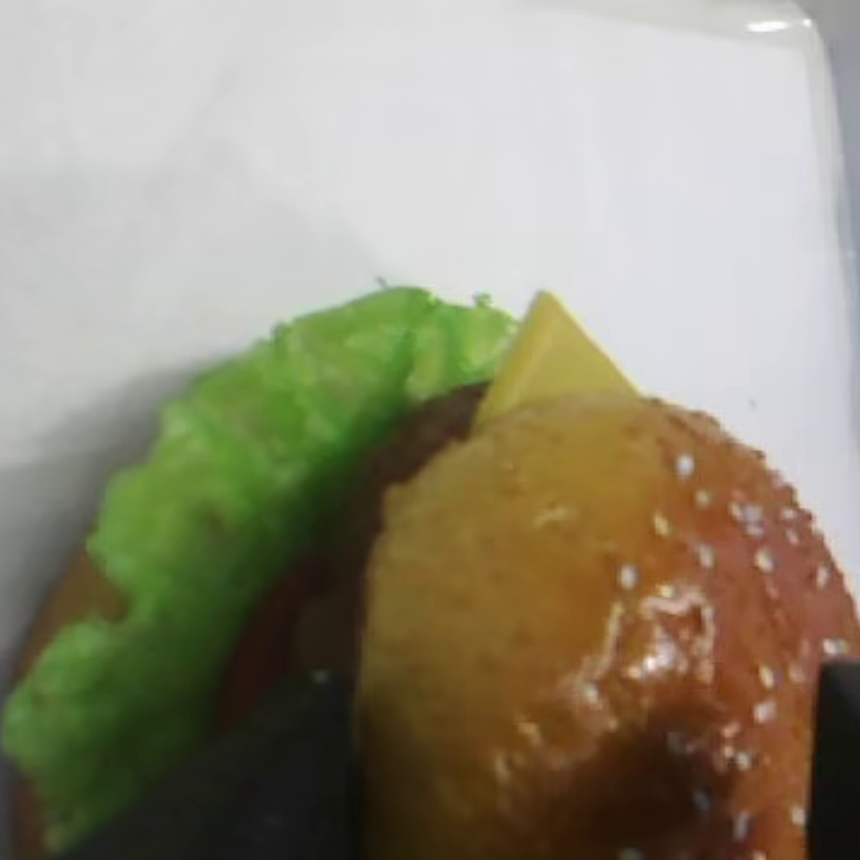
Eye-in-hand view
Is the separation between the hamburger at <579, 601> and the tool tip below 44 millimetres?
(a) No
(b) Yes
b
